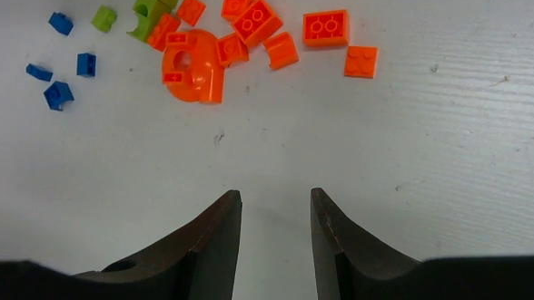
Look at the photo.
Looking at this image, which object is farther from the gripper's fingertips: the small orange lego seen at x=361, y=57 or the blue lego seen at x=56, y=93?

the blue lego

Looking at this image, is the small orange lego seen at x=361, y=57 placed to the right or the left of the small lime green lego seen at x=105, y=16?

right

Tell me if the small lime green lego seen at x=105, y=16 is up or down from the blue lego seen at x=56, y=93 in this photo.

up

